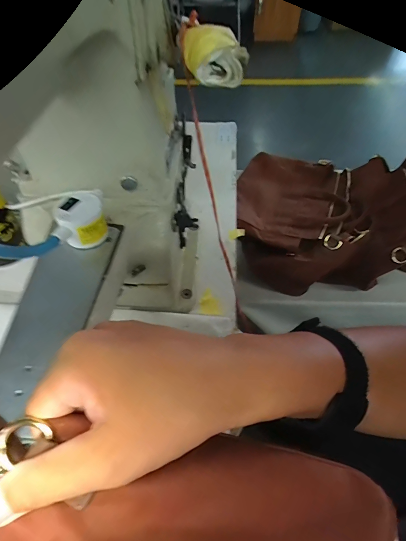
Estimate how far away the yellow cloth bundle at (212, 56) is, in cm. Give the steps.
Edge pixels: (183, 56), (249, 56)
Actual size ≈ 4.5 cm
Size in pixels = 249 − 183 = 66 px
Focal length ≈ 320 px
Depth = focal length × actual size ÷ size in pixels = 320 × 4.5 ÷ 66 = 21.8 cm
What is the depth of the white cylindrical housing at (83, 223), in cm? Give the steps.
Edge pixels: (80, 191), (80, 249)
Actual size ≈ 4.8 cm
Size in pixels = 249 − 191 = 58 px
Depth = focal length × actual size ÷ size in pixels = 320 × 4.8 ÷ 58 = 26.5 cm
